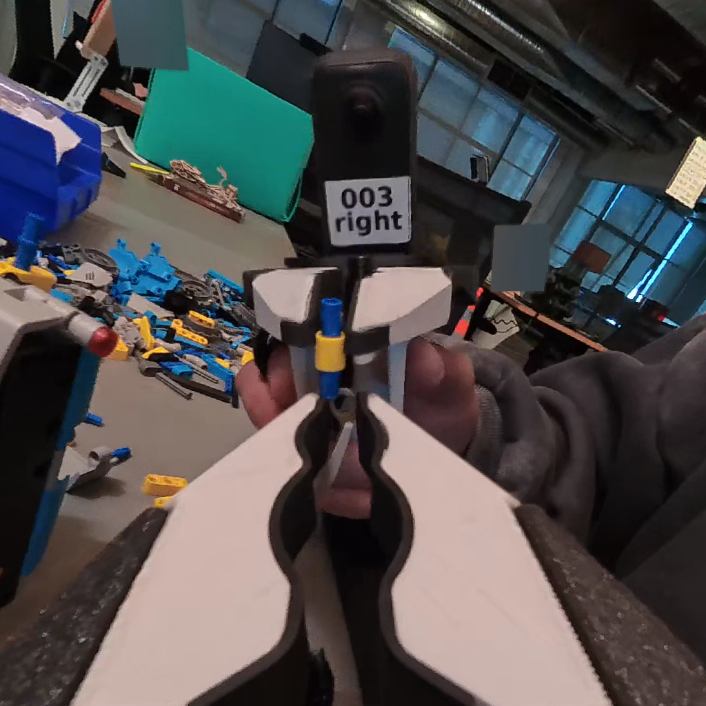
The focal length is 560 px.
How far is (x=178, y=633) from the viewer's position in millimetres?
67

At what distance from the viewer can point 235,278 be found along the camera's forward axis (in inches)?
30.55

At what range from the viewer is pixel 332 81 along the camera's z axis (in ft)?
0.829

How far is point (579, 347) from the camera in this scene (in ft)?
12.791

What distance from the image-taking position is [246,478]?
98 millimetres

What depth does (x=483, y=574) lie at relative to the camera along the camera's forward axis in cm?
7.7

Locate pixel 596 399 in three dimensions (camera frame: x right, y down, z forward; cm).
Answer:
(16.3, 3.6, 37.4)

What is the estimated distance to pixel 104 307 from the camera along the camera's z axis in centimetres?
43.7

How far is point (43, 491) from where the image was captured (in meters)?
0.173

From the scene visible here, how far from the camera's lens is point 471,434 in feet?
0.910
